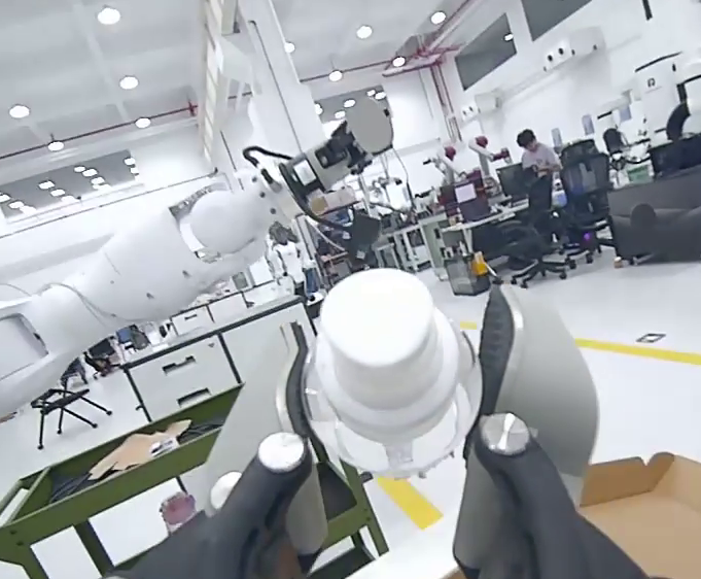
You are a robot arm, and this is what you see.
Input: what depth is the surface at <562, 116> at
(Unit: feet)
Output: Looks like 20.5 feet.
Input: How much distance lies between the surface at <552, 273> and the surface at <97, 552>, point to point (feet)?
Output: About 13.0 feet.
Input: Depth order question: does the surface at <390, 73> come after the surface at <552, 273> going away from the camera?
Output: yes
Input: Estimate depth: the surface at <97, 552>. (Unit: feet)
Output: 4.2 feet, roughly.
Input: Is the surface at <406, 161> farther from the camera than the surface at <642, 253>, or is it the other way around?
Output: Probably the surface at <406, 161>.
